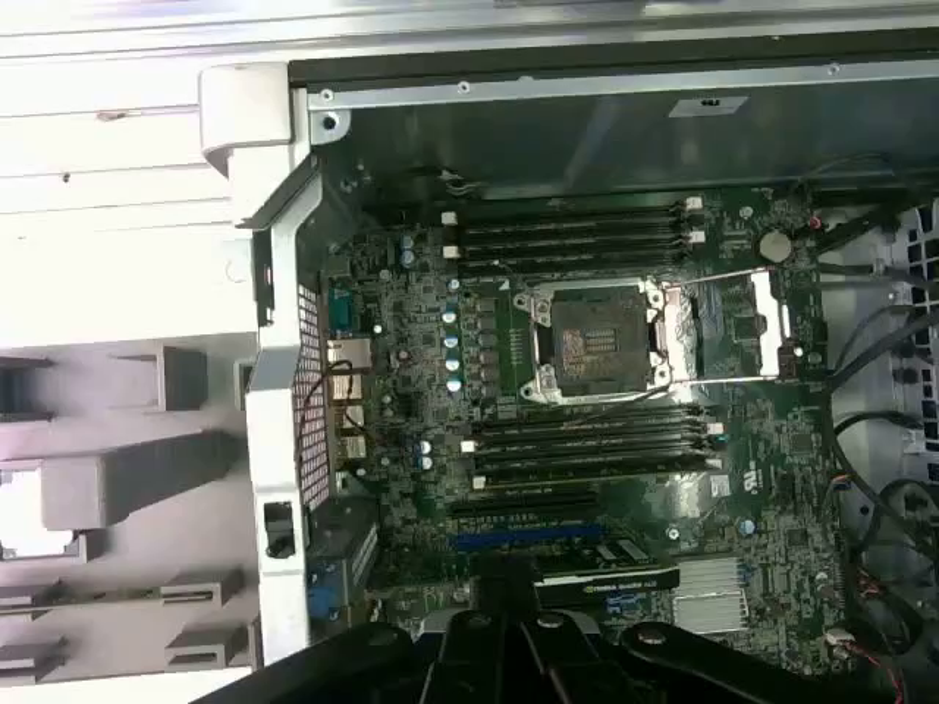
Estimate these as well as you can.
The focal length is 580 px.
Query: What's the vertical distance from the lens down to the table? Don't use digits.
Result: thirty-seven centimetres
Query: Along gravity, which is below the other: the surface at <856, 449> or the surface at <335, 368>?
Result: the surface at <856, 449>
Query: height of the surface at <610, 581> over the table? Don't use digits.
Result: eight centimetres
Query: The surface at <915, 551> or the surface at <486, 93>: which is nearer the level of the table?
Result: the surface at <915, 551>
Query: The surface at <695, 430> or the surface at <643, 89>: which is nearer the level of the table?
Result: the surface at <695, 430>
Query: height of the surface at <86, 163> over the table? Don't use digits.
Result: zero centimetres
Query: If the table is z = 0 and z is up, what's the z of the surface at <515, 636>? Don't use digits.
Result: twenty-five centimetres
